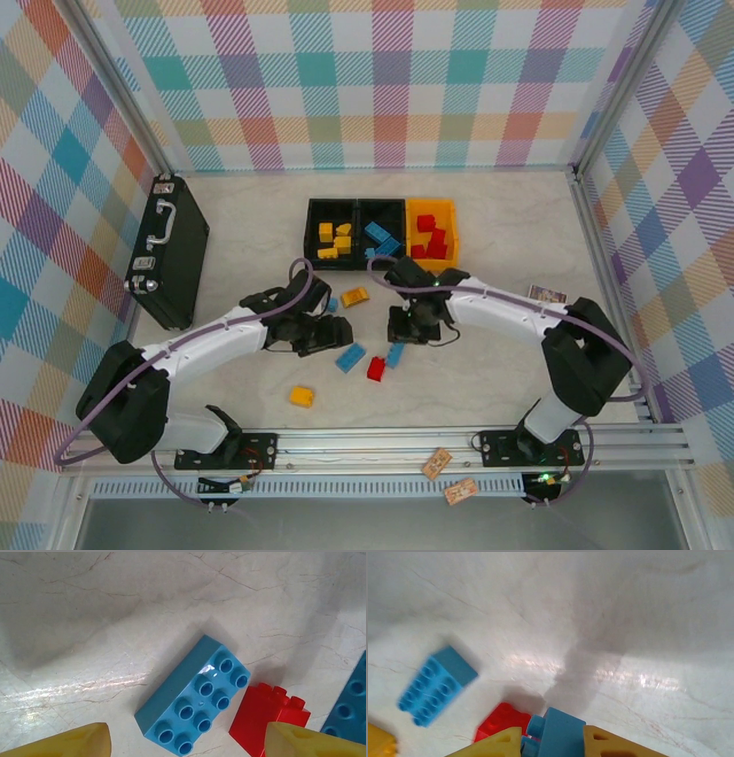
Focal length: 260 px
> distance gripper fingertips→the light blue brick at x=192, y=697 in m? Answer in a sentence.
From the fingertips, the distance to the light blue brick at x=192, y=697 comes to 0.046 metres.
